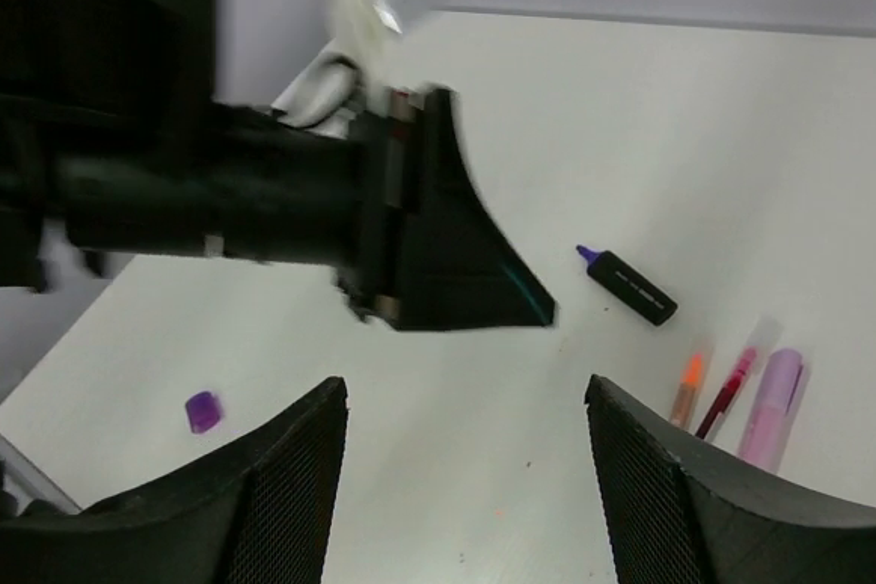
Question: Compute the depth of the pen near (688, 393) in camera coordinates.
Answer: 40.8 cm

